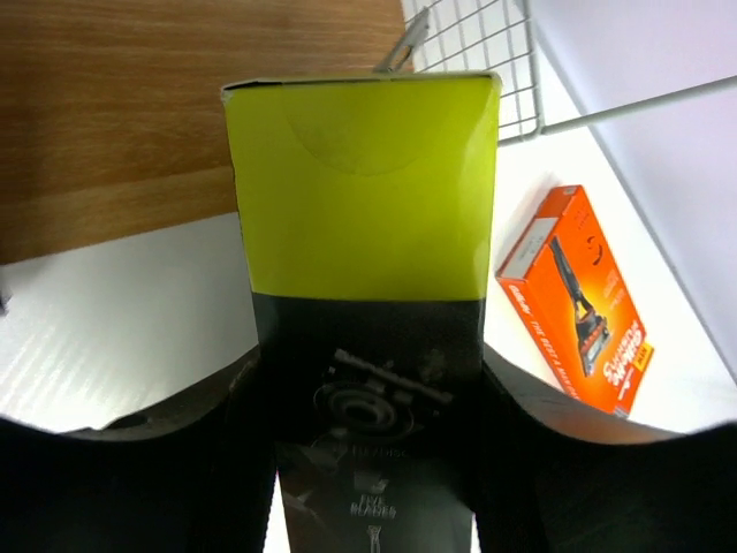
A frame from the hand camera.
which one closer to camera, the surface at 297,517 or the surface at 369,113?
The surface at 369,113.
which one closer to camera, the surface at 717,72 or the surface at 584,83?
The surface at 717,72.
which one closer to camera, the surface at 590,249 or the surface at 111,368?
The surface at 111,368.
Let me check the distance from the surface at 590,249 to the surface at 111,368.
31.9 centimetres.
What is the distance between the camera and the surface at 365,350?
9.7 centimetres.
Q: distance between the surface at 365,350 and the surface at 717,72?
37.6 centimetres.
